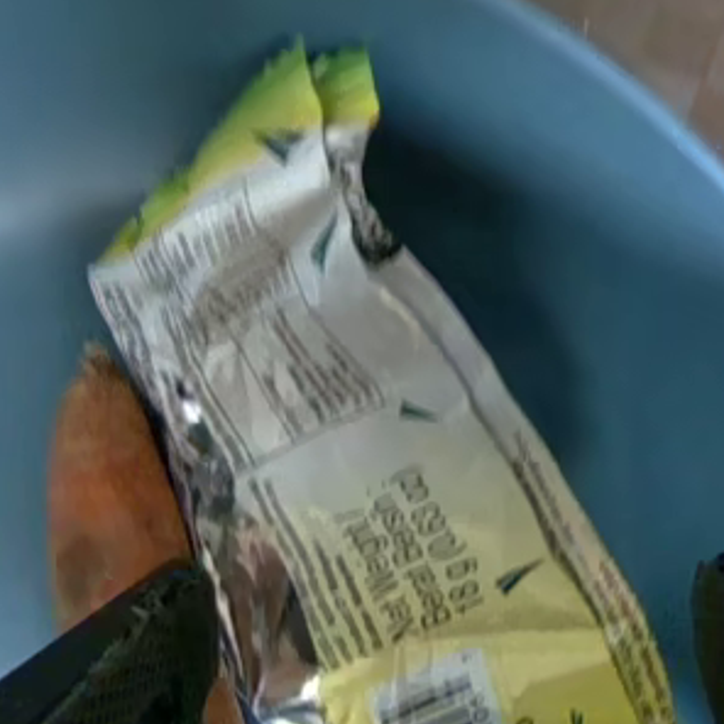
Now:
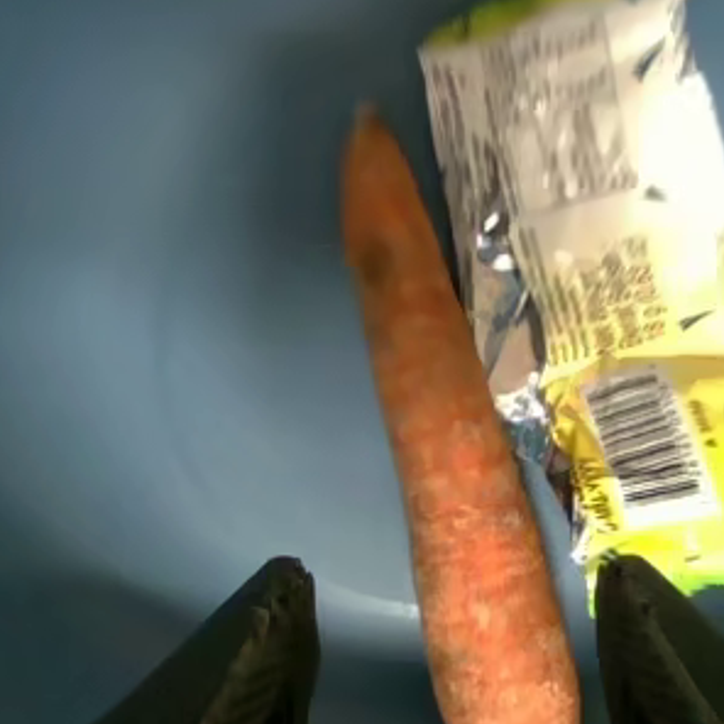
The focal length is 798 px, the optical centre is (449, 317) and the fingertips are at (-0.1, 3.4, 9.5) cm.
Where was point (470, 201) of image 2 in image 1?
[180, 460]
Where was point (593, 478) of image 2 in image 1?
out of view
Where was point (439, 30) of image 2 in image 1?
[116, 239]
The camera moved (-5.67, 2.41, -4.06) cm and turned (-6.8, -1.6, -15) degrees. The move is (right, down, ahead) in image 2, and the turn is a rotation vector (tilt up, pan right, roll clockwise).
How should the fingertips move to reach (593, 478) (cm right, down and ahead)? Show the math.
Match in image 1: out of view, so can't triangulate
Depth ≈ 14.8 cm
Right of the camera = (x − centre x) × depth ÷ focal length = (593 − 449) × 14.8 ÷ 798 = 2.7 cm
Down from the camera = (y − centre y) × depth ÷ focal length = (478 − 317) × 14.8 ÷ 798 = 3.0 cm
From the fingertips = (right, down, depth) − fingertips = (2.7, 3.0, 14.8) − (-0.1, 3.4, 9.5) = (2.8, -0.4, 5.3) cm
Between the fingers? no
